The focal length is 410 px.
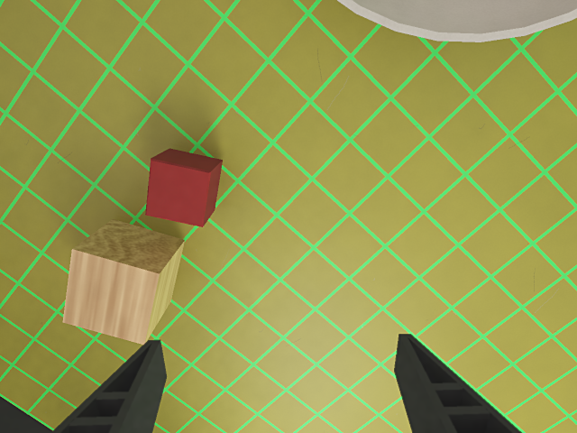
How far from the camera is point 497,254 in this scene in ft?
0.821

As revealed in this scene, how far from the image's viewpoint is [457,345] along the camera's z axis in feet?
0.895

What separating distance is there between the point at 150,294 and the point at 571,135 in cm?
24.4

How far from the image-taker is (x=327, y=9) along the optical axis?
0.211 meters

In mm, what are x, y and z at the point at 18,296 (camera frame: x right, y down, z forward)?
(-182, 54, 277)

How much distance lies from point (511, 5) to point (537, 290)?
6.69 inches

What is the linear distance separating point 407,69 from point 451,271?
12.5 cm

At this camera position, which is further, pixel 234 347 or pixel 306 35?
pixel 234 347

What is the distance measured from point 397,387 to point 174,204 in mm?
198

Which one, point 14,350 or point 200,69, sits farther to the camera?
point 14,350

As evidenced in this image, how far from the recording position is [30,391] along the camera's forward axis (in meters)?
0.304

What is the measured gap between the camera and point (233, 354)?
28.4 centimetres

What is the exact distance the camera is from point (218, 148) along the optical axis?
9.34 inches

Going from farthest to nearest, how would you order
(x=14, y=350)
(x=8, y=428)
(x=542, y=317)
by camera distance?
(x=8, y=428)
(x=14, y=350)
(x=542, y=317)

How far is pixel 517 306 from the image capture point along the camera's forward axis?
26.1 centimetres

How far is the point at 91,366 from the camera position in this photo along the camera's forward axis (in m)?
0.294

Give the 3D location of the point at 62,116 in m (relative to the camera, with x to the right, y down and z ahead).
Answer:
(-0.130, -0.057, 0.236)
